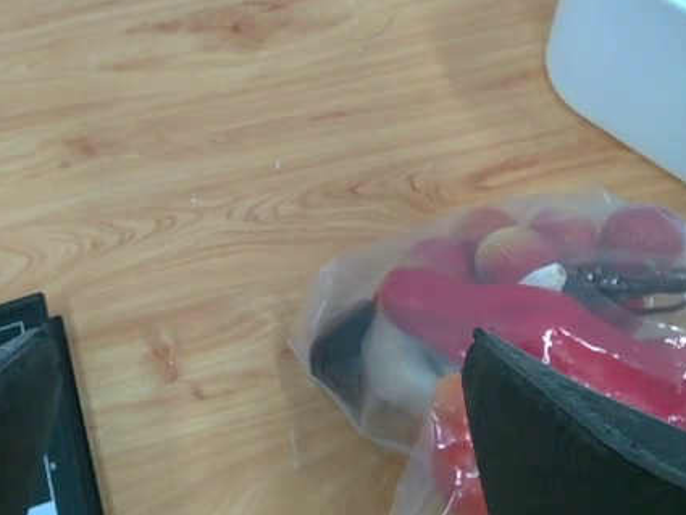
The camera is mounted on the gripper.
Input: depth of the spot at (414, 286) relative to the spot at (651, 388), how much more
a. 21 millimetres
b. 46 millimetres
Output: b
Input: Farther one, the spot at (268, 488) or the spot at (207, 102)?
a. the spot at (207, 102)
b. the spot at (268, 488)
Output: a
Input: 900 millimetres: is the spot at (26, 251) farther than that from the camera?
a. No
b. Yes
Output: a
